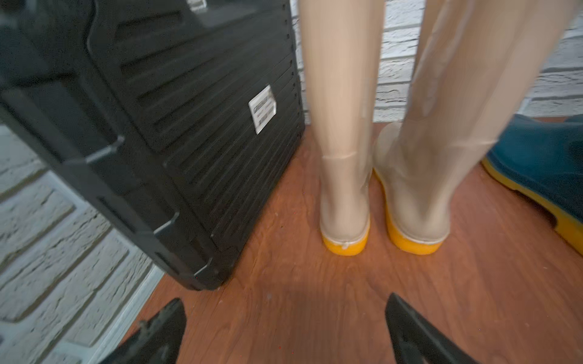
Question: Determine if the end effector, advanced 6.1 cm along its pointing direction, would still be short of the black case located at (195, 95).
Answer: Yes

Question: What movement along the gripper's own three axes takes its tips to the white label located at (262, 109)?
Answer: 3.3 cm left / 5.1 cm up / 23.3 cm forward

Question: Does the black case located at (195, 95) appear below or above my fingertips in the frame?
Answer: Above

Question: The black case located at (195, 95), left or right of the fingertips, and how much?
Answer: 7.6 cm left

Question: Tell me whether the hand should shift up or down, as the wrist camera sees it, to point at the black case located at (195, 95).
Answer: Up

